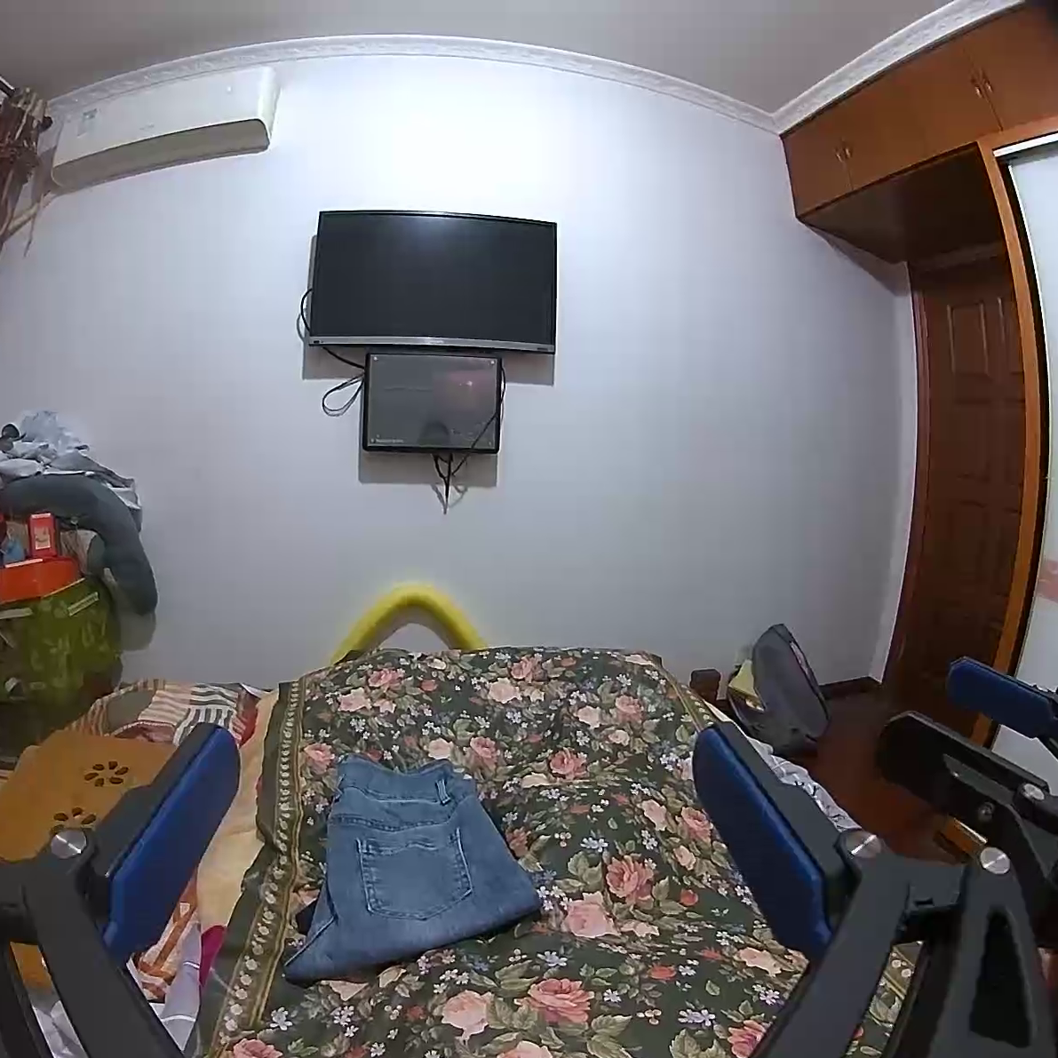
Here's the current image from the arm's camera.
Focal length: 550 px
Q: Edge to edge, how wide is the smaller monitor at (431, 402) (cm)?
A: About 39.8 centimetres.
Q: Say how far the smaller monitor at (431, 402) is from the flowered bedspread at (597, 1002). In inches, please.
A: About 58.0 inches.
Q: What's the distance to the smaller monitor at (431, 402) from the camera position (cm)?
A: About 151.9 centimetres.
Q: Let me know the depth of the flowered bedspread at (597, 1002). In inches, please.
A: About 11.5 inches.
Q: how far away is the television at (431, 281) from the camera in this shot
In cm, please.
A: About 144.5 centimetres.
